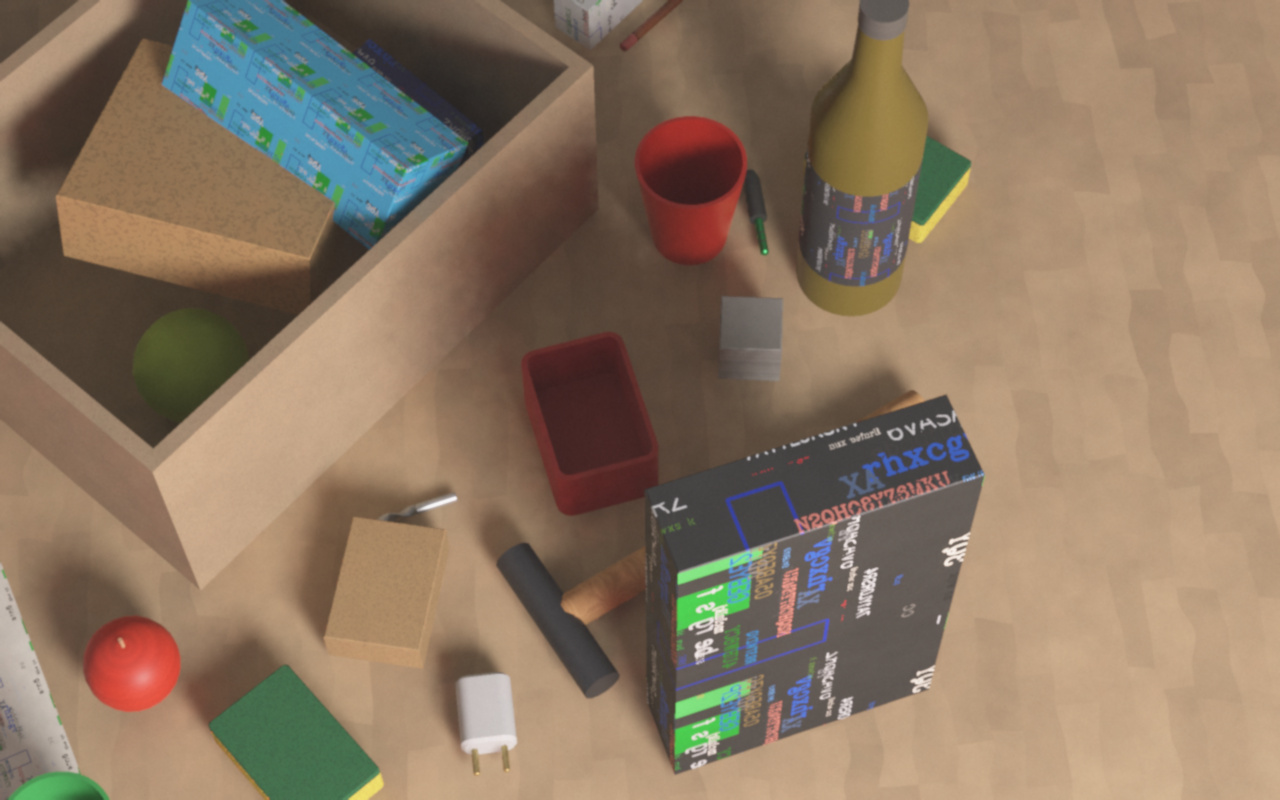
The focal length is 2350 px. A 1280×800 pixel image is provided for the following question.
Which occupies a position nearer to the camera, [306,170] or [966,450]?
[966,450]

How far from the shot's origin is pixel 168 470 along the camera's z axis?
56.18 inches

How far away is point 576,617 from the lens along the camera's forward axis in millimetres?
1524

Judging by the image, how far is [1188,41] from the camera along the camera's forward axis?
5.832 ft

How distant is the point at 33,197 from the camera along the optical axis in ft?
5.449

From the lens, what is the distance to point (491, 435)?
5.302 feet

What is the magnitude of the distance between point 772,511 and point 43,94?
0.649 m

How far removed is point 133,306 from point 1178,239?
29.44 inches

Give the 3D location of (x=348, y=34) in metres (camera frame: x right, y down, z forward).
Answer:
(-0.219, -0.275, 1.768)

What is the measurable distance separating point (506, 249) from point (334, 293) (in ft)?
0.601

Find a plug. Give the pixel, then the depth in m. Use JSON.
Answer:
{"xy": [756, 207], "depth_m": 1.691}

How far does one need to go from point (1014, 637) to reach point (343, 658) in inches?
17.28

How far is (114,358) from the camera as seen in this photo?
1.645m

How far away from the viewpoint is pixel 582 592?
5.020ft

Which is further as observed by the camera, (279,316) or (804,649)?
(279,316)

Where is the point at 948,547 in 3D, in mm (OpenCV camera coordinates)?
(174, 83, 1328)

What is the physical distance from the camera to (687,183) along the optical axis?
1.687 metres

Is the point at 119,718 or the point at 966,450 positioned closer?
the point at 966,450
